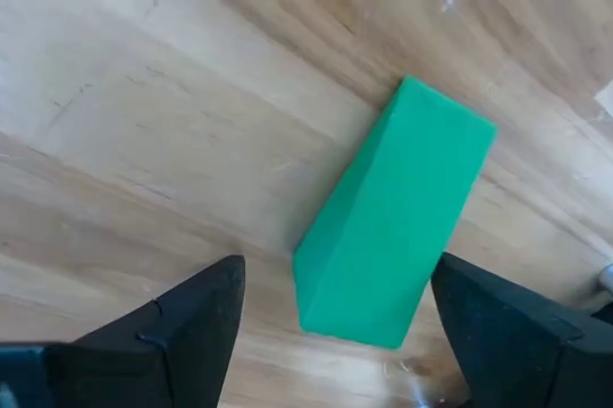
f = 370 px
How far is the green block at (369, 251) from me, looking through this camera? 9.2cm
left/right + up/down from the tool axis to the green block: right 0.5cm and up 1.3cm
